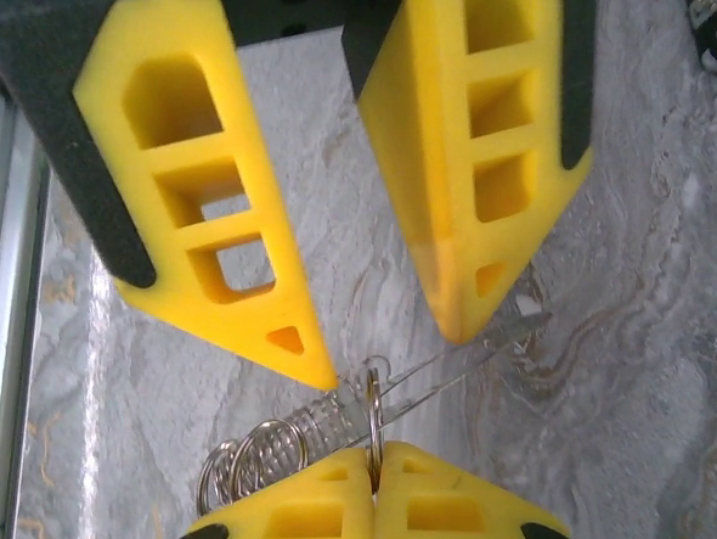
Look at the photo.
how far ahead of the gripper tips is the coil near (257, 456) along its axis
Report lengths in centimeters.
12.7 cm.
Need the left-right offset of the coil near (257, 456) wrt the fingertips. Report lengths in centimeters.
6.2 cm to the left.
